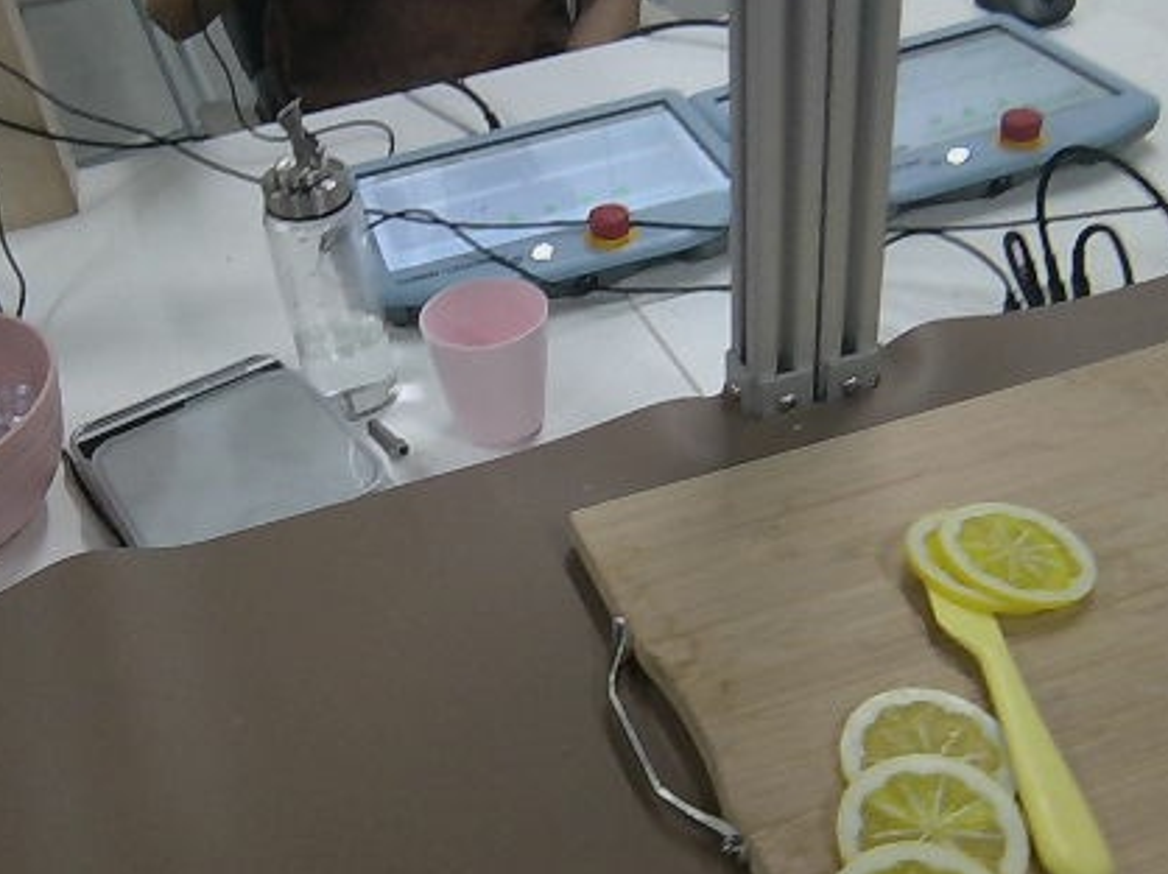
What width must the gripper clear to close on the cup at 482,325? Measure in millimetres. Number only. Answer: 65
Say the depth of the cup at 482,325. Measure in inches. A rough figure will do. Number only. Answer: 30
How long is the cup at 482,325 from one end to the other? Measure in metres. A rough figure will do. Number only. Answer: 0.10
